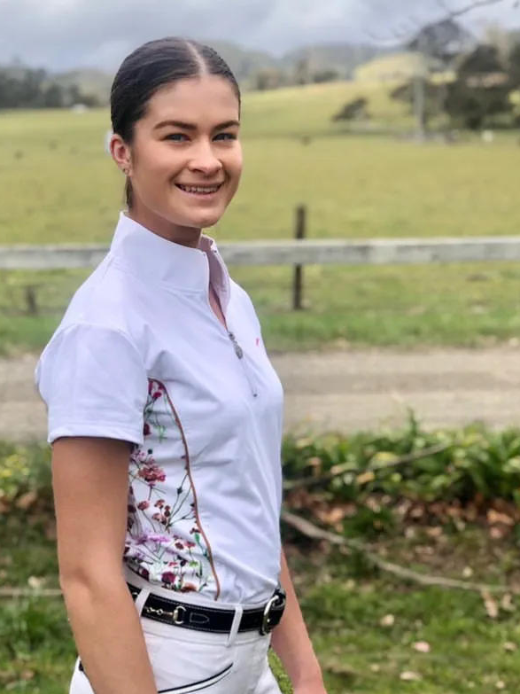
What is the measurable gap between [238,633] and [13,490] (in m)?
3.91

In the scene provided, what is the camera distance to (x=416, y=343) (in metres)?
8.57

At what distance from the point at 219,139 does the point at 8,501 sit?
3960 millimetres

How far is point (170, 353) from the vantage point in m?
1.51

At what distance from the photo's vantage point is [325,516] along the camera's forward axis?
523cm

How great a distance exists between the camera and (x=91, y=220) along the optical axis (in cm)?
1136

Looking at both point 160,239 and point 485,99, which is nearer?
point 160,239

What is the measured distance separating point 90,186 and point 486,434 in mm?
7278

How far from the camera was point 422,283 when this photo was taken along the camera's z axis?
10632 millimetres

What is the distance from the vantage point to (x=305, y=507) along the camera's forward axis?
5330 millimetres

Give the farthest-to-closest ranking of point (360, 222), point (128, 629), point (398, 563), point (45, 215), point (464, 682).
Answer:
point (360, 222) → point (45, 215) → point (398, 563) → point (464, 682) → point (128, 629)

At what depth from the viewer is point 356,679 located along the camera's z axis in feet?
12.8

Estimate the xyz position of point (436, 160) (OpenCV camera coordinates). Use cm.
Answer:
(218, -230, 1372)

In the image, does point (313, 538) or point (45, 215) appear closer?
point (313, 538)

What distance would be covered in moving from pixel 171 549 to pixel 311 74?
11.1 m

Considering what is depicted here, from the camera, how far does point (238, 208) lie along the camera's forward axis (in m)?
12.9

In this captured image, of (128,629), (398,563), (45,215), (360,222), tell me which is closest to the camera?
(128,629)

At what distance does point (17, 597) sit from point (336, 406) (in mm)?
2748

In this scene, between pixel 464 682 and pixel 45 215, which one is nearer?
pixel 464 682

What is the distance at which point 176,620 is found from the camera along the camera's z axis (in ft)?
5.08

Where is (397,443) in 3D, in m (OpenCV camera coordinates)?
(0.71, 0.50, 5.67)

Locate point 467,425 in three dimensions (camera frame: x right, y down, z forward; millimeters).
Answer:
(1157, 441, 6172)

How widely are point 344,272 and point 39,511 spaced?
14.7 feet
